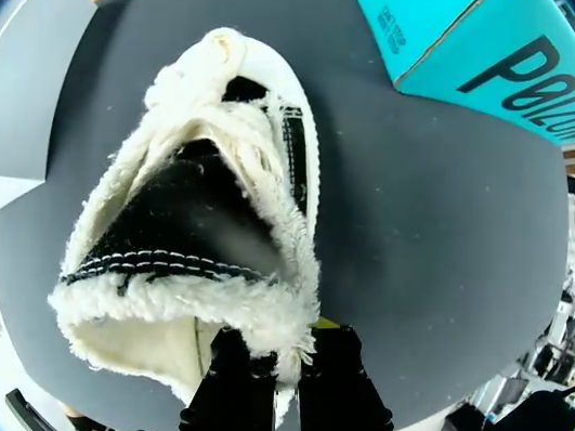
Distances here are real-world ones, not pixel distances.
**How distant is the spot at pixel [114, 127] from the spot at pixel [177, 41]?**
About 0.095 metres.

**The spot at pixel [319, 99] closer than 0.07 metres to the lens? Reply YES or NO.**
NO

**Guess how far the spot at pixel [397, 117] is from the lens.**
0.152 metres, roughly.

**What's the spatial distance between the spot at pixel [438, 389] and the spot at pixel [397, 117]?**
They're about 0.278 metres apart.

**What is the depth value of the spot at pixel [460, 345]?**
Depth: 0.155 metres.

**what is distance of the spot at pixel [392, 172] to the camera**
0.151 metres, roughly.

